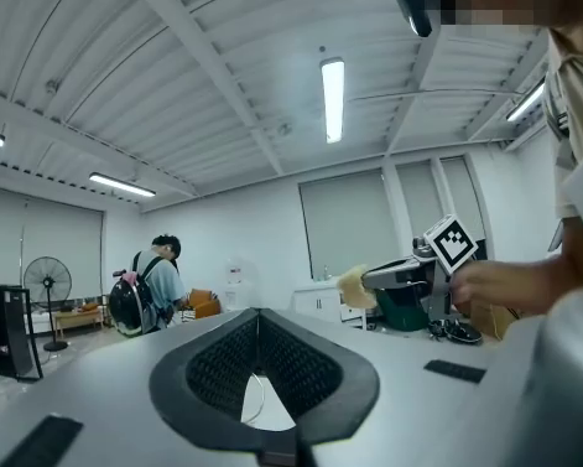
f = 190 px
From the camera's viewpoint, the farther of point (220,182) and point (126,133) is point (220,182).
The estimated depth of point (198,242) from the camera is 3.65 metres.
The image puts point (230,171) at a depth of 3.27 metres.
